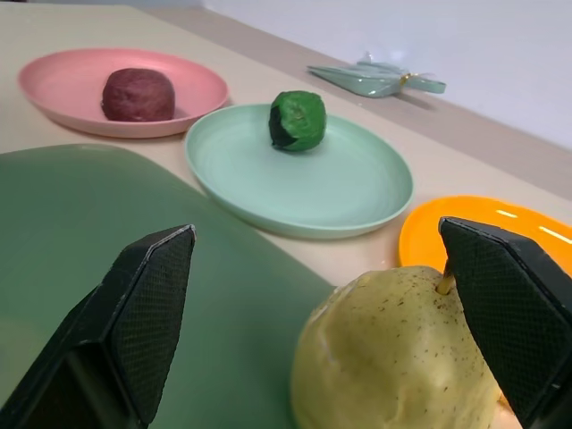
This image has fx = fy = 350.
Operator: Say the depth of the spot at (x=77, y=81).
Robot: 372 mm
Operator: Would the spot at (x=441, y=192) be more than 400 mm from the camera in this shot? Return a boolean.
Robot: false
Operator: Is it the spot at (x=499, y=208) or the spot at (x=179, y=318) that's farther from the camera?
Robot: the spot at (x=499, y=208)
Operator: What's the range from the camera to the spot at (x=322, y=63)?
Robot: 609 mm
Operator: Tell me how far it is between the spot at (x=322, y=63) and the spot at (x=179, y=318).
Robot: 604 mm
